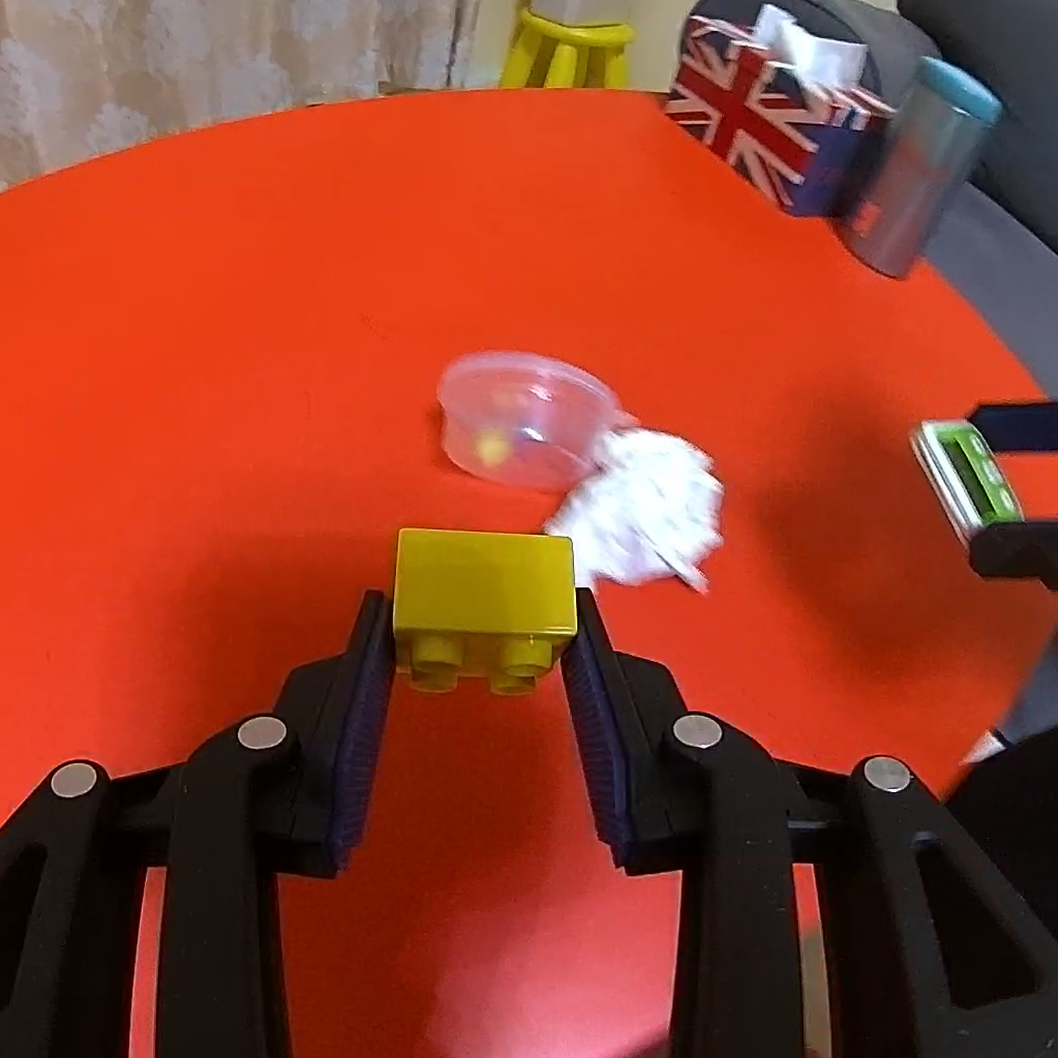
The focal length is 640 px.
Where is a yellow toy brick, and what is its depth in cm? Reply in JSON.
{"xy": [484, 600], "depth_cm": 10.7}
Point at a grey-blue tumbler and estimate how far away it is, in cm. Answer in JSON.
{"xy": [922, 171], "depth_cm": 30.9}
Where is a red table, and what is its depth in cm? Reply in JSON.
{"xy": [161, 336], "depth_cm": 25.5}
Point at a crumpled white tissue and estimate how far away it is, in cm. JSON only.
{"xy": [642, 507], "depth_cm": 20.9}
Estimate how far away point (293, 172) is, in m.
0.345
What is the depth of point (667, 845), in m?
0.064
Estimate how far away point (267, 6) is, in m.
0.845
